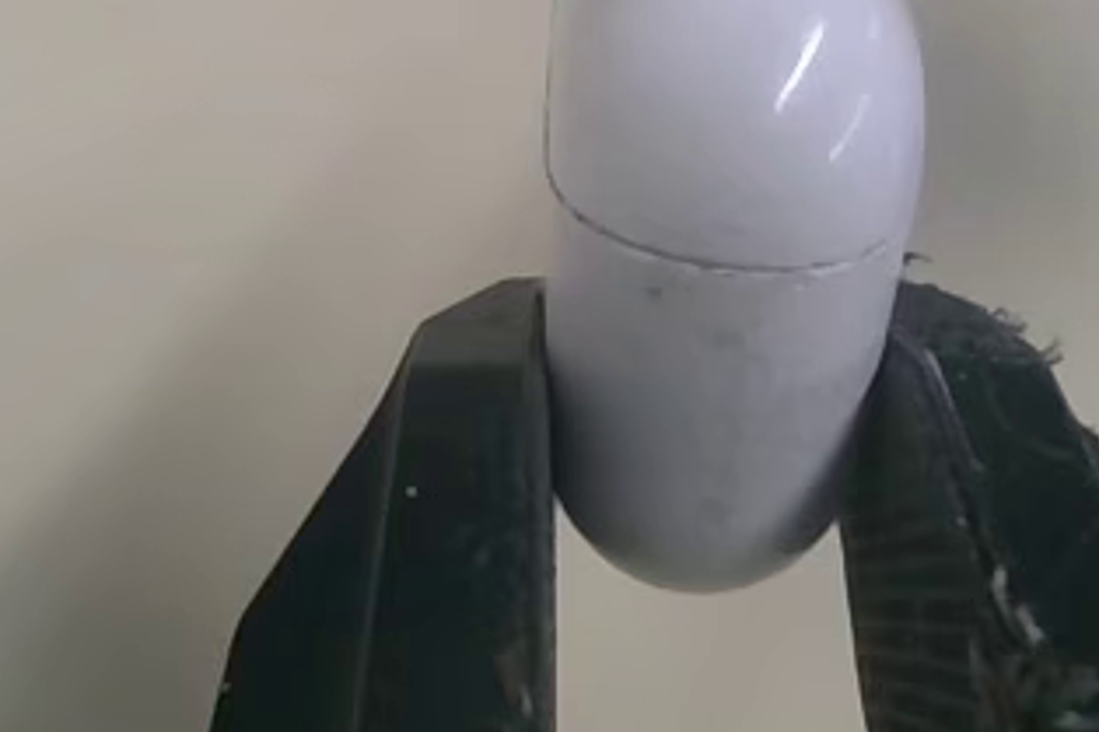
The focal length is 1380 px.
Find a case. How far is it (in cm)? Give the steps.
Position in the image: (726, 225)
Edges: (551, 189), (918, 189)
Apparent span = 918 - 551 = 367 px
Real span ≈ 2.0 cm
Depth = focal length · real span / apparent span = 1380 · 2.0 / 367 = 7.5 cm
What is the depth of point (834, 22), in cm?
7.1
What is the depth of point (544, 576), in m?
0.066
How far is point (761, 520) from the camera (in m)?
0.079
